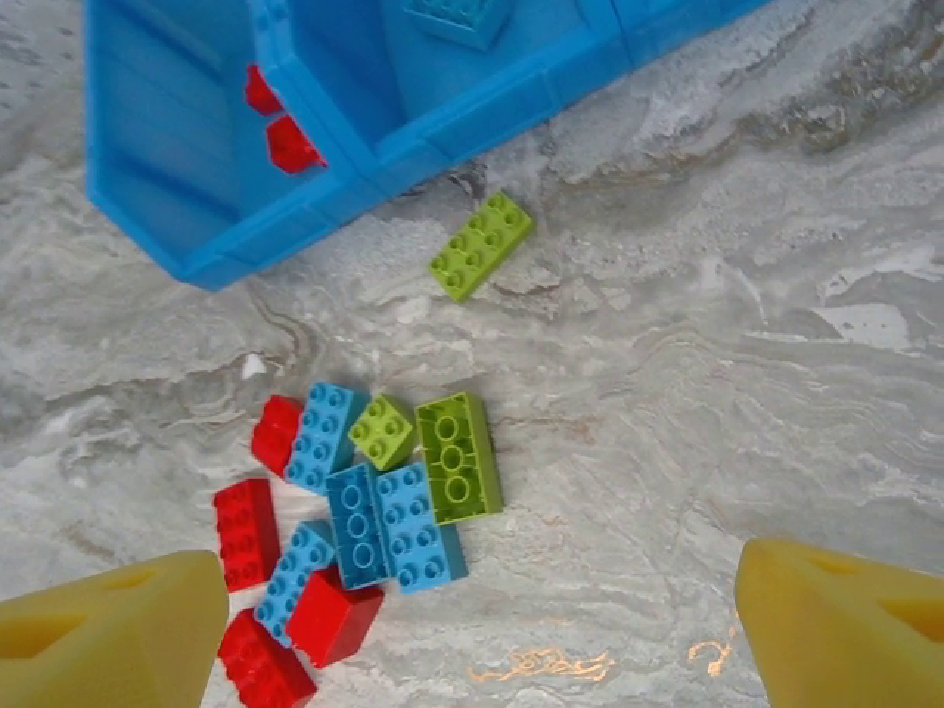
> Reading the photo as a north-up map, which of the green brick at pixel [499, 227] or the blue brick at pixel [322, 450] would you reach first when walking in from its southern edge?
the blue brick
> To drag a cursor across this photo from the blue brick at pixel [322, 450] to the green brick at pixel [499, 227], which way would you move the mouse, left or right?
right
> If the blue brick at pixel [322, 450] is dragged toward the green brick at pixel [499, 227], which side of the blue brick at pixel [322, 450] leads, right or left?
right
